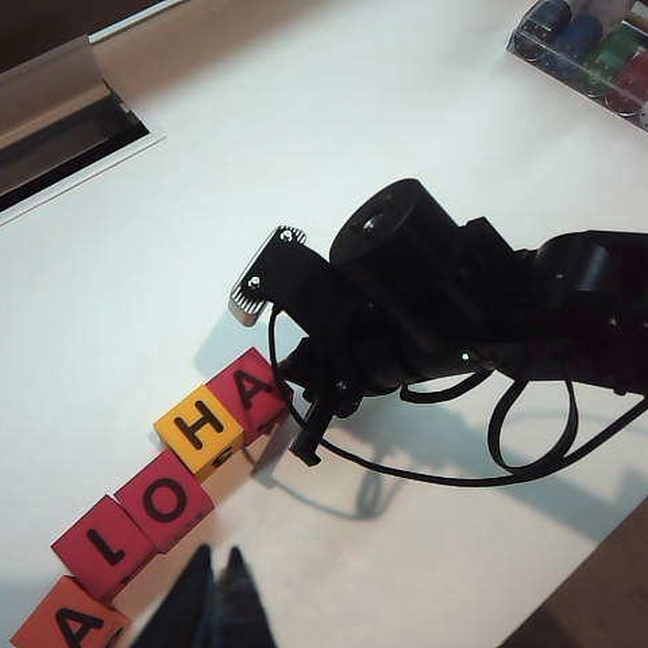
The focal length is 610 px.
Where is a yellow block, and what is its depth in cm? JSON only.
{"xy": [199, 428], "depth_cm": 47.2}
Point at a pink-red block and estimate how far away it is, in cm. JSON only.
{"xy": [246, 390], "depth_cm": 48.4}
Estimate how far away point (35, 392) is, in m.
0.531
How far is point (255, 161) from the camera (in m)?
0.644
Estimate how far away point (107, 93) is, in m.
0.678
